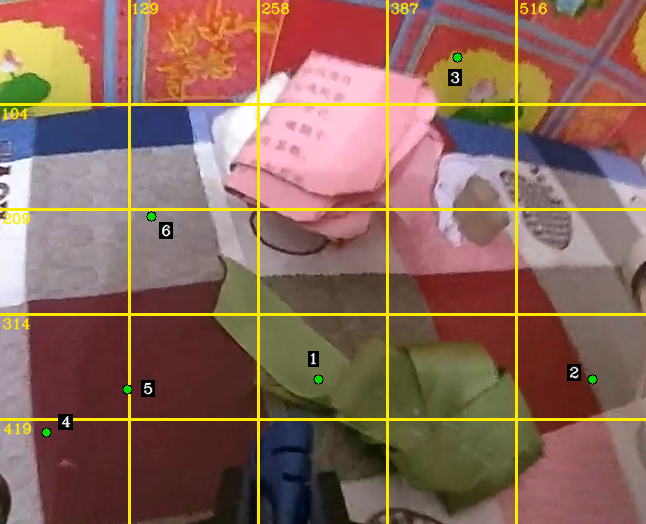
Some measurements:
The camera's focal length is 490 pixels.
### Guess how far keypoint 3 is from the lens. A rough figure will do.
27 cm

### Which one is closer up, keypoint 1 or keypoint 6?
Keypoint 1

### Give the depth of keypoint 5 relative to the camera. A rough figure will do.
14 cm

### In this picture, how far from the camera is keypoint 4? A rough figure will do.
12 cm

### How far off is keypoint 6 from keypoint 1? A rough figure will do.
9 cm

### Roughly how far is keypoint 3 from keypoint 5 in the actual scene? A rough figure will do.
25 cm

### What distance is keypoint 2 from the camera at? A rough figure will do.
20 cm

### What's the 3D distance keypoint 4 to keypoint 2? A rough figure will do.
22 cm

